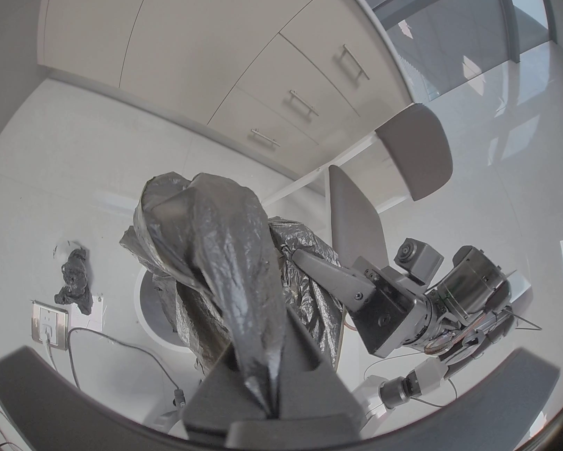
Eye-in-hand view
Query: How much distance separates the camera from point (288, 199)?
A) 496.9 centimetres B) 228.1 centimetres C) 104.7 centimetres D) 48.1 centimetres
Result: C)
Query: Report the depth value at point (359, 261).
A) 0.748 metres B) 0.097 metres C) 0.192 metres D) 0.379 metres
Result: C)
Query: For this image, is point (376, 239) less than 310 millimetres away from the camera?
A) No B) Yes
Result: A)
